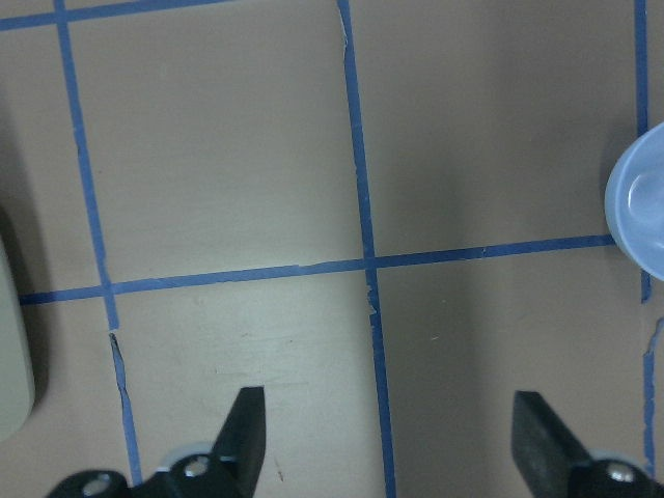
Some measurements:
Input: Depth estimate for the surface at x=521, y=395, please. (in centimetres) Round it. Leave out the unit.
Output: 15
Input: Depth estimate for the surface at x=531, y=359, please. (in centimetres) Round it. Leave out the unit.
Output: 43
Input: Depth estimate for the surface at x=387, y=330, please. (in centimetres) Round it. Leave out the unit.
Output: 44
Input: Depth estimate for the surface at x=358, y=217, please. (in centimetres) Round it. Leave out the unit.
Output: 42
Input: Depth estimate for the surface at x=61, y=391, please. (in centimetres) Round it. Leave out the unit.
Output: 46
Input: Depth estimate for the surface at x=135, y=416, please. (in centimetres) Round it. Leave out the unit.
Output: 46
